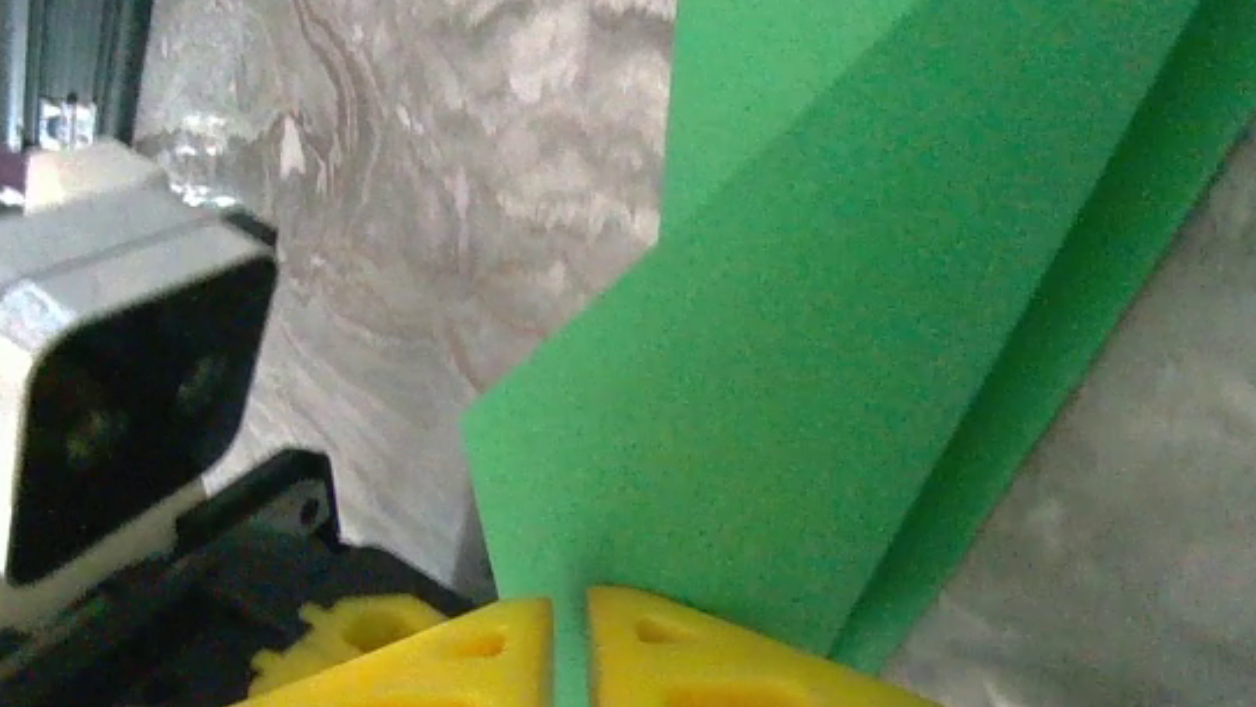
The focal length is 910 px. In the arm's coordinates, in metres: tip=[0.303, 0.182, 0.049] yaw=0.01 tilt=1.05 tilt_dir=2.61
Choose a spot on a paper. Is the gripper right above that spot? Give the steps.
Paper: pixel (907, 246)
Where the gripper would land: (799, 576)
Error right in the picture ~ 0.028 m
Error up in the picture ~ 0.039 m
Picture right, in the arm's axes = (cos(yaw), sin(yaw)) = (cos(0.01), sin(0.01)) = (1.000, 0.010)
Picture up, in the arm's axes = (-sin(yaw), cos(yaw)) = (-0.010, 1.000)
Move = error right * picture right + error up * picture up = 0.028 * (1.000, 0.010) + 0.039 * (-0.010, 1.000) = (0.028, 0.039) m
Goal = tip + move = (0.303, 0.182) + (0.028, 0.039) = (0.331, 0.221) m
Distance to move = sqrt(0.028**2 + 0.039**2) = 0.048 m
Lined up (within 0.02 m)? 0.048 >= 0.02, so no
